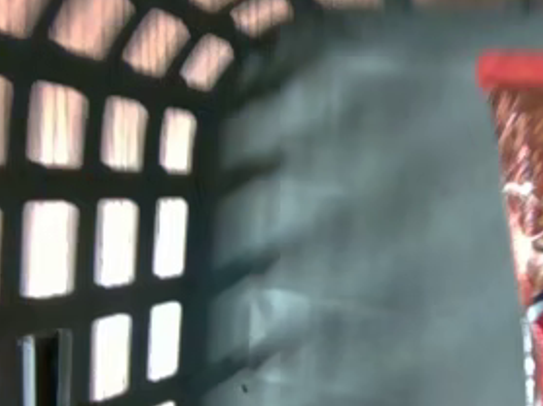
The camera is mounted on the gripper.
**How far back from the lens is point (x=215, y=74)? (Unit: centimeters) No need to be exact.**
Looks like 22 cm.

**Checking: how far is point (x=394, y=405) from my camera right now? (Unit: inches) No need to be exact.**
8 in, roughly.

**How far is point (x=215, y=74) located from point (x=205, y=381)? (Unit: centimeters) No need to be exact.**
Just about 11 cm.

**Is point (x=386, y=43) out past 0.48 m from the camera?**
no

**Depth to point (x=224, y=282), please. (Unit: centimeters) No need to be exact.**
Somewhere near 23 cm.

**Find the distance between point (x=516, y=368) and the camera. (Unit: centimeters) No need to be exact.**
I'd say 19 cm.

